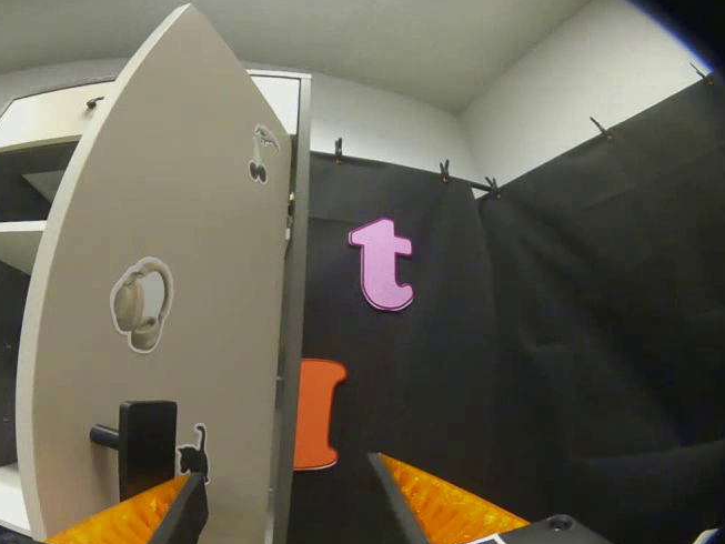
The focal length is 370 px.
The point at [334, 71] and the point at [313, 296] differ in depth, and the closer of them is the point at [313, 296].
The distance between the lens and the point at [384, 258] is 0.95 m.
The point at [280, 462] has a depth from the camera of 0.27 m.
